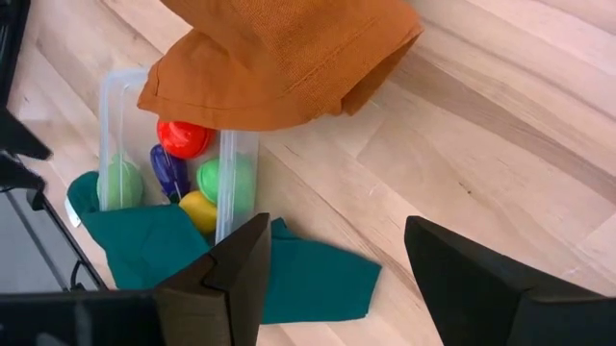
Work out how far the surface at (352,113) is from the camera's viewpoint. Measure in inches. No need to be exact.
10 in.
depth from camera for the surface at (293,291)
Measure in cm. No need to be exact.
Around 29 cm.
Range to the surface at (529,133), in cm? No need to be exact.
Estimated at 21 cm.
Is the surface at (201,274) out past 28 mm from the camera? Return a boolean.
True
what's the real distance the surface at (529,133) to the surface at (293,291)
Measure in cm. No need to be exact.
Around 23 cm, point to point.
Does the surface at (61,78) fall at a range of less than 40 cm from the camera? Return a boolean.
False
